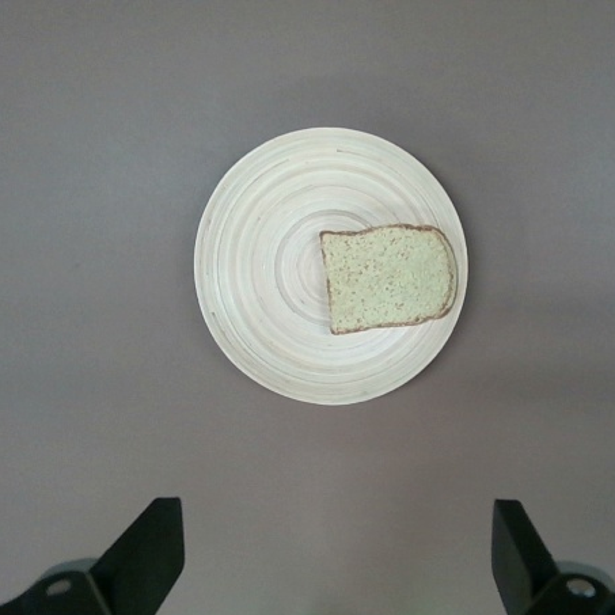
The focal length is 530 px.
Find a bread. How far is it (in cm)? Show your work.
Pixel: (391, 274)
Edges: (327, 283), (456, 268)
Apparent size = √((456 - 327)² + (283 - 268)²) = 130 px
True size ≈ 14.3 cm
Distance = focal length × true size / apparent size = 530 × 14.3 / 130 = 58.3 cm
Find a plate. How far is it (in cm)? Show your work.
Pixel: (310, 182)
Edges: (330, 128), (330, 403)
Apparent size = 403 - 128 = 275 px
True size ≈ 30.3 cm
Distance = focal length × true size / apparent size = 530 × 30.3 / 275 = 58.4 cm
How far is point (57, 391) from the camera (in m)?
0.659
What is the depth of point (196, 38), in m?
0.575
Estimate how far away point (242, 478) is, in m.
0.669
